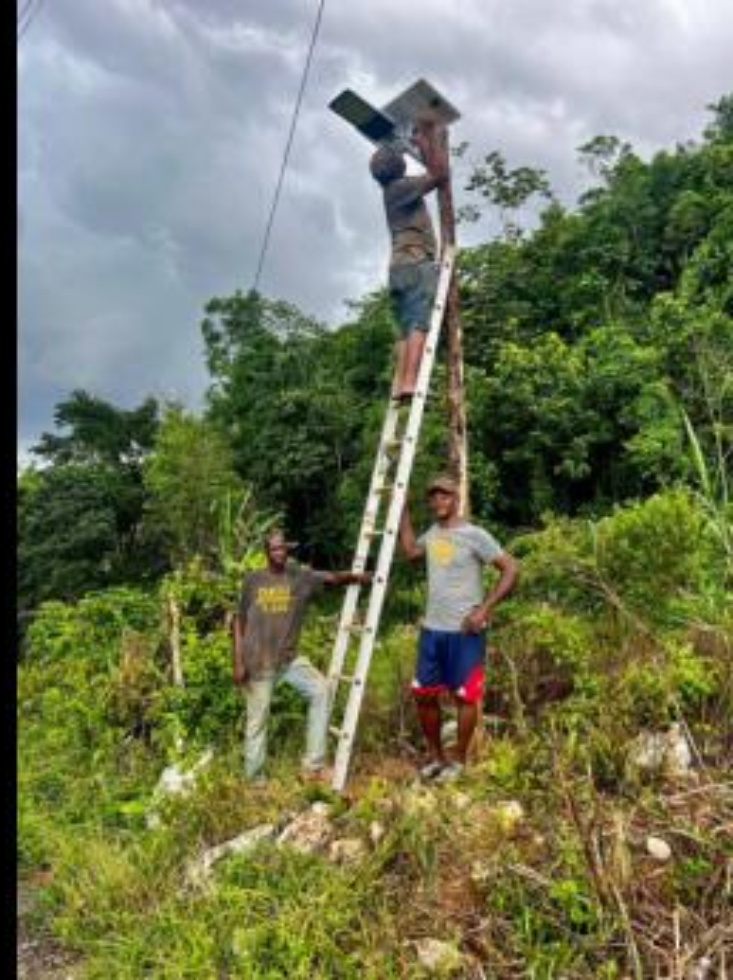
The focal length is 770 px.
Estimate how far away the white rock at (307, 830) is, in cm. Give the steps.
Edge pixels: (277, 845), (331, 810)
Real size ≈ 30.6 cm
Size in the image = √((331 − 277)² + (845 − 810)²) = 64 px
Depth = focal length × real size ÷ size in the image = 770 × 30.6 ÷ 64 = 368.2 cm
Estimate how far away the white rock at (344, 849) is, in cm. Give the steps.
Edge pixels: (327, 852), (366, 849)
Real size ≈ 17.3 cm
Size in the image = √((366 − 327)² + (852 − 849)²) = 39 px
Depth = focal length × real size ÷ size in the image = 770 × 17.3 ÷ 39 = 341.6 cm
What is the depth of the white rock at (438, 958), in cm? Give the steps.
Edge pixels: (415, 955), (463, 955)
Real size ≈ 16.9 cm
Size in the image = 463 − 415 = 48 px
Depth = focal length × real size ÷ size in the image = 770 × 16.9 ÷ 48 = 271.1 cm
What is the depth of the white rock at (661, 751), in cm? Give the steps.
Edge pixels: (630, 752), (692, 752)
Real size ≈ 29.0 cm
Size in the image = 692 − 630 = 62 px
Depth = focal length × real size ÷ size in the image = 770 × 29.0 ÷ 62 = 360.2 cm
